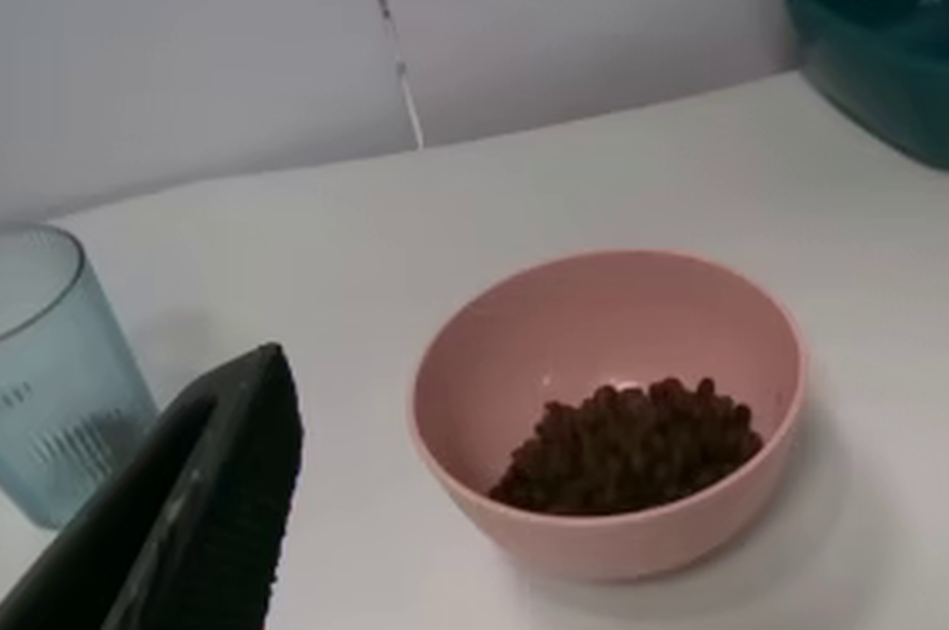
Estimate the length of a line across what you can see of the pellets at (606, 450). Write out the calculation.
Physical size: about 10.0 cm
Edge pixels: (510, 461), (757, 434)
Size in the image = sqrt((757 - 510)^2 + (461 - 434)^2) = 248 px
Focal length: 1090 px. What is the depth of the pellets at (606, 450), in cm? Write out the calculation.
Distance from the camera = focal length * physical size / size in the image = 1090 * 10.0 / 248 = 44.0 cm
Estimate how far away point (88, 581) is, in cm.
8.6
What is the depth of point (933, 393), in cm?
46.6
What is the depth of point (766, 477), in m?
0.377
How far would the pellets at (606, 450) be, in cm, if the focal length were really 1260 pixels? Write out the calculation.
Distance from the camera = focal length * physical size / size in the image = 1260 * 10.0 / 248 = 50.8 cm
